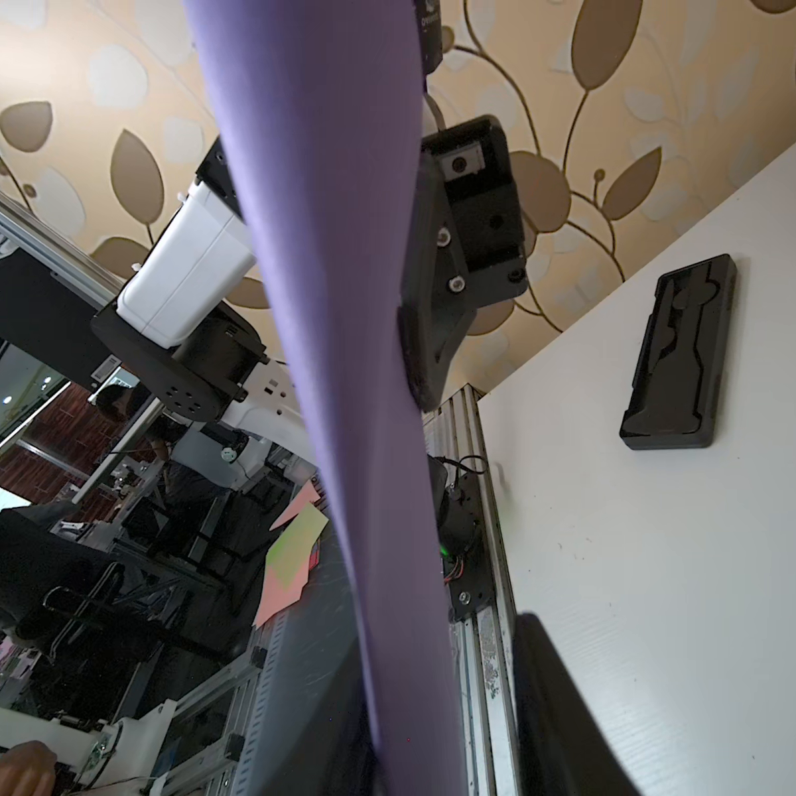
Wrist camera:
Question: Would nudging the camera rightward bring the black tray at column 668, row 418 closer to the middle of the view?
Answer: yes

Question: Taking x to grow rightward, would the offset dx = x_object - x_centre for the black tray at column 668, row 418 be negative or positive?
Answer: positive

